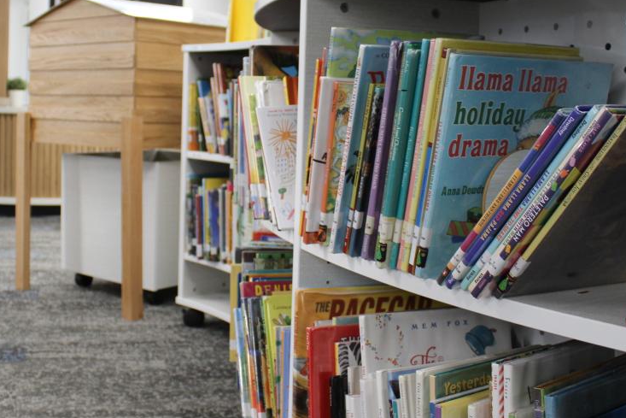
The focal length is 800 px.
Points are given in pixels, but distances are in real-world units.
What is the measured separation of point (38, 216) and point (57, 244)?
1.45 m

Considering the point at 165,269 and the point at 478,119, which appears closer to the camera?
the point at 478,119

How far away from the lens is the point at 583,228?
81cm

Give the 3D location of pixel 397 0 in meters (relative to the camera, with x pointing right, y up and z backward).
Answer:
(0.13, 0.32, -1.21)

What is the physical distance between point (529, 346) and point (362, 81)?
1.28ft

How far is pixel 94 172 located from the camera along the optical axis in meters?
3.15

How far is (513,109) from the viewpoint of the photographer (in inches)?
36.2

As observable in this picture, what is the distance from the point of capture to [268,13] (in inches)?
58.0

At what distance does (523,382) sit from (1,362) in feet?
6.30

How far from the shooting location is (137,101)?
9.08 feet

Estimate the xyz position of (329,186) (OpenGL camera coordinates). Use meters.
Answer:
(0.02, 0.03, -1.08)

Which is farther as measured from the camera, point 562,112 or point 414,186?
point 414,186

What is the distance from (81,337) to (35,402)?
0.59 metres

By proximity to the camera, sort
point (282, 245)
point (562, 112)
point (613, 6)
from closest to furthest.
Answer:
point (562, 112) < point (613, 6) < point (282, 245)

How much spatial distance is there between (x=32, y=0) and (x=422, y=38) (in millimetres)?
10242

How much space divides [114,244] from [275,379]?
188 cm

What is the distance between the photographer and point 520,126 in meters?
0.93

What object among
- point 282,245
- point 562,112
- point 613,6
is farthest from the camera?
point 282,245

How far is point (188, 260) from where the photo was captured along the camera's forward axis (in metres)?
2.84

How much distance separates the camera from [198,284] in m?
2.90

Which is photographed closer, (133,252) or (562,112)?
(562,112)

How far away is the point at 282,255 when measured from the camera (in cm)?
166

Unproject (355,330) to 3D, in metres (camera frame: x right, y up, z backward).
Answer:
(0.06, -0.17, -1.12)
